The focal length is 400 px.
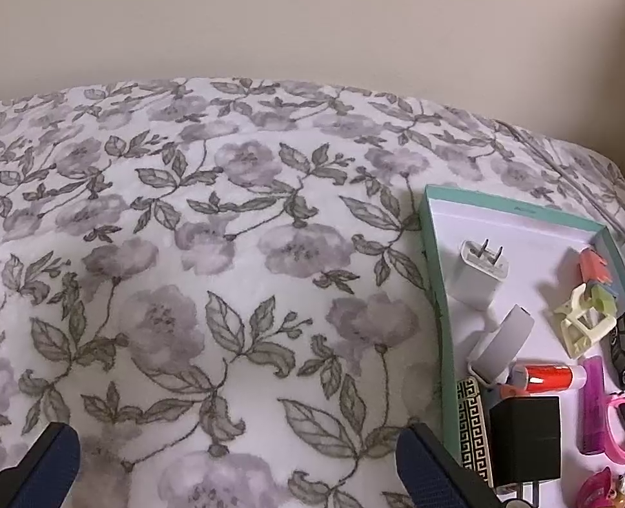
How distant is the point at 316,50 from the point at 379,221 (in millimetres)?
295

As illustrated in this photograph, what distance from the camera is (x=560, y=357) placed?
280 millimetres

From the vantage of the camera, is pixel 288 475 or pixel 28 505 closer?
pixel 28 505

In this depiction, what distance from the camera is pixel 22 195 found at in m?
0.364

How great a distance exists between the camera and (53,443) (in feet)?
0.255

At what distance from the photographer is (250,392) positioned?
24.8 centimetres

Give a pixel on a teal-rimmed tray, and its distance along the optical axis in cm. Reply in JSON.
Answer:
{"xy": [437, 285], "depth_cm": 29.2}

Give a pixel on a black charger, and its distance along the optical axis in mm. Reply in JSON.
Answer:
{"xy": [525, 441], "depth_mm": 188}

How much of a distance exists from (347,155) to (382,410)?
267 millimetres

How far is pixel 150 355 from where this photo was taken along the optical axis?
0.258 metres

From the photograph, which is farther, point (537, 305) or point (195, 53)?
point (195, 53)

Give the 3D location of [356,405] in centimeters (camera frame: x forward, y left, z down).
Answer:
(24.9, -3.1, 9.9)

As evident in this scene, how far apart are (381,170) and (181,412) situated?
300 mm

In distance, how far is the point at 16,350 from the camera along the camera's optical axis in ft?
0.803

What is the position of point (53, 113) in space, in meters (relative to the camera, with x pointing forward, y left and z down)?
(0.485, 0.375, -0.233)

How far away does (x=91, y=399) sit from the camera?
231mm

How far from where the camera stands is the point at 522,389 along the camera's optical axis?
239mm

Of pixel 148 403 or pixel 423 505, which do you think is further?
pixel 148 403

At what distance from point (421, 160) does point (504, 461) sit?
32.0 centimetres
